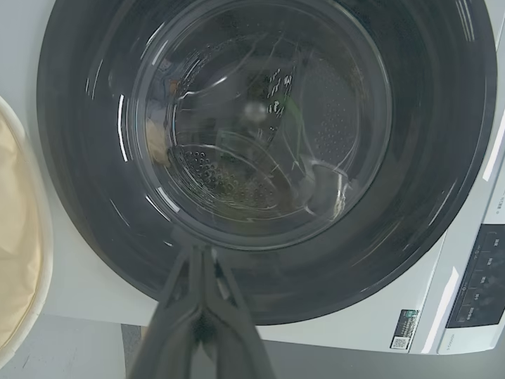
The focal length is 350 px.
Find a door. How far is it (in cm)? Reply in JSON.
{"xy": [431, 114], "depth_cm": 36.3}
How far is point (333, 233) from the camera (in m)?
0.43
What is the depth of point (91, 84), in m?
0.39
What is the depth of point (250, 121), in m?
0.44
